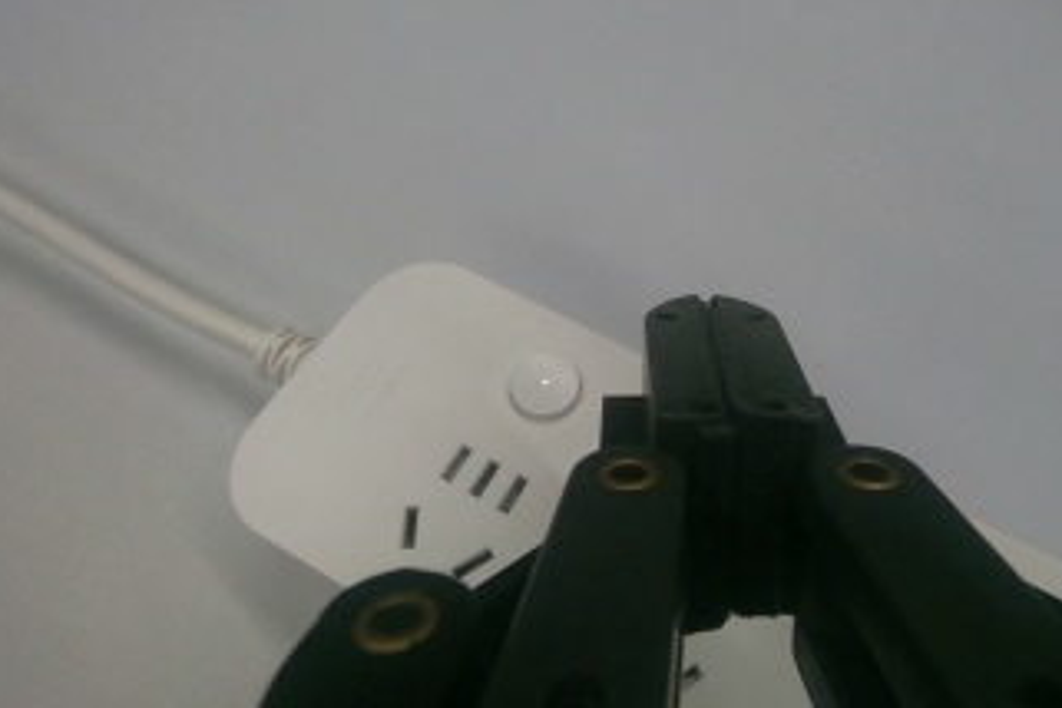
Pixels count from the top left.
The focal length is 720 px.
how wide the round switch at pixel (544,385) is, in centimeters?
1.4 cm
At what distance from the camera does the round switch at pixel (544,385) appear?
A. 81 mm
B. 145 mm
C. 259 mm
B. 145 mm
